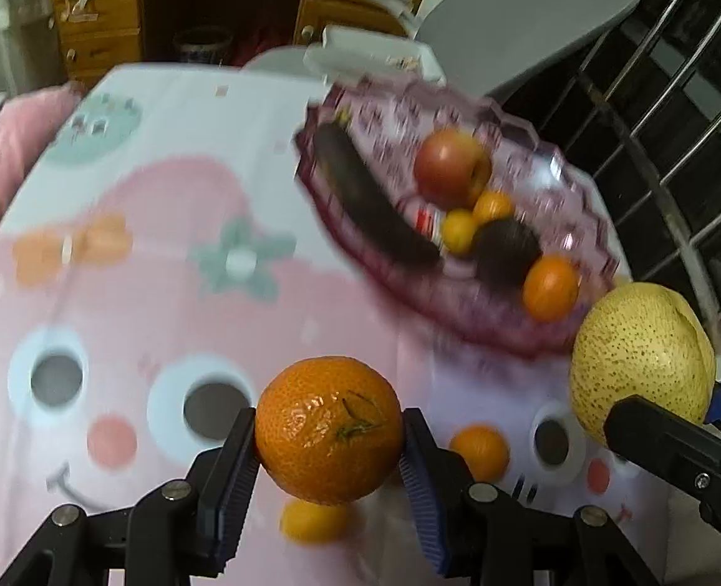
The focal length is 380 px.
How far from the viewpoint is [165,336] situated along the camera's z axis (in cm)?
22.0

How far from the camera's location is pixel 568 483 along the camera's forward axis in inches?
9.65

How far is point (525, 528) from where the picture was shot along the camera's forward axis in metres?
0.066

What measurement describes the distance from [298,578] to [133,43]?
140.0 centimetres

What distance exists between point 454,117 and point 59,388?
15.73 inches

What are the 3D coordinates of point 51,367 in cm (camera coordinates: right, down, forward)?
(-19.8, 4.5, 18.5)

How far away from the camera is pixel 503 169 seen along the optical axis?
351 millimetres

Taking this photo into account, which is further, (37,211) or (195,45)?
(195,45)

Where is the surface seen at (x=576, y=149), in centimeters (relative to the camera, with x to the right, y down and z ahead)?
(45.4, -30.3, 67.0)

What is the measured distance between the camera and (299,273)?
26.8 cm

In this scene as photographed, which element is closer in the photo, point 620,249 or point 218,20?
point 620,249

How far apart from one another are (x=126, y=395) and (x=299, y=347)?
4.52 inches

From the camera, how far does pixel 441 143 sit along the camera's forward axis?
0.954 feet

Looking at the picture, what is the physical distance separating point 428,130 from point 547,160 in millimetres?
124

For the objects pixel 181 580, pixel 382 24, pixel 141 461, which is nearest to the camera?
pixel 181 580

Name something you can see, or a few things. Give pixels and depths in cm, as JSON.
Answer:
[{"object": "dark banana", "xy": [370, 211], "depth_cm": 23.3}, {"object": "dark avocado", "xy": [504, 252], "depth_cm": 24.5}, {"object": "pear", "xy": [642, 355], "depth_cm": 9.7}, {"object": "orange mandarin", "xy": [330, 430], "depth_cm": 9.4}, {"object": "yellow citrus", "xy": [314, 520], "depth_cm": 17.0}, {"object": "red apple", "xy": [451, 168], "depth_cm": 29.0}]

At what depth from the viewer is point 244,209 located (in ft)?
0.925

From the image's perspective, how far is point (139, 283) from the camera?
23.1 cm
